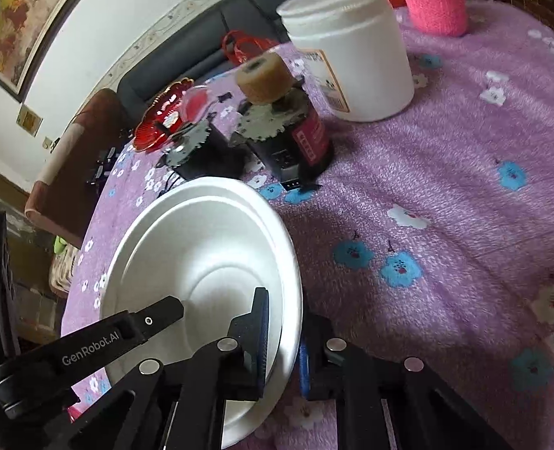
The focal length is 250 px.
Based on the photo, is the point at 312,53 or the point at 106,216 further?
the point at 106,216

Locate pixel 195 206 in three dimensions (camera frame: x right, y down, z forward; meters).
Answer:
(-0.053, -0.012, 0.159)

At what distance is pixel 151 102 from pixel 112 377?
147.5 cm

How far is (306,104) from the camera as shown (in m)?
0.157

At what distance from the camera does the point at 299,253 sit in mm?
167

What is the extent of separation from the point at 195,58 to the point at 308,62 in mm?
1180

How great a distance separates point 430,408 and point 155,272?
182mm

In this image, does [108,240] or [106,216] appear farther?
[106,216]

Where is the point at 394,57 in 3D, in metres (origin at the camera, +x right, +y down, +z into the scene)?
(0.087, -0.124, 0.142)

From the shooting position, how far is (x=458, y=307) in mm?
102

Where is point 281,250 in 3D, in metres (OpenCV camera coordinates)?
(0.002, 0.010, 0.099)

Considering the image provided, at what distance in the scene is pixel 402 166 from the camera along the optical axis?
0.156m

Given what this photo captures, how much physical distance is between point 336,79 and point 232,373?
0.186 m

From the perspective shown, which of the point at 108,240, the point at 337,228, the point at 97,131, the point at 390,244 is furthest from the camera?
the point at 97,131

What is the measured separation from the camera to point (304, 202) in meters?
0.184

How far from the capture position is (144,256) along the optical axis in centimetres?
16.7

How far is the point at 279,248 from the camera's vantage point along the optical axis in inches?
3.96

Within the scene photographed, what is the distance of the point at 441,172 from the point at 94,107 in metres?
1.759

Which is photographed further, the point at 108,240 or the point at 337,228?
the point at 108,240

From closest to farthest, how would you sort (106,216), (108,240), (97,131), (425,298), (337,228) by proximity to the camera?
1. (425,298)
2. (337,228)
3. (108,240)
4. (106,216)
5. (97,131)

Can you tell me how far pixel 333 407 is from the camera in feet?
0.363

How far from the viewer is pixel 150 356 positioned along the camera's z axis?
0.468ft

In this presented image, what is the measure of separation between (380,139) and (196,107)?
31.6 centimetres
